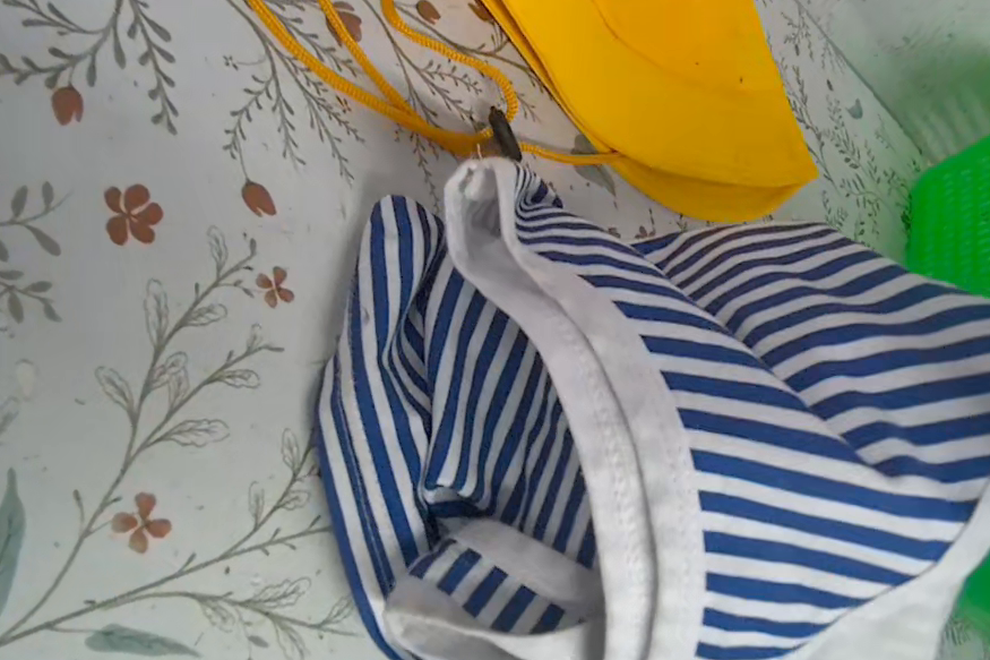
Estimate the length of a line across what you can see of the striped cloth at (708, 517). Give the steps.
True size ≈ 17.5 cm
Edges: (318, 436), (969, 571)
Apparent size = √((969 − 318)² + (571 − 436)²) = 665 px
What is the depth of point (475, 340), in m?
0.219
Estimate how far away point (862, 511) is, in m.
0.183
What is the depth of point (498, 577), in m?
0.207
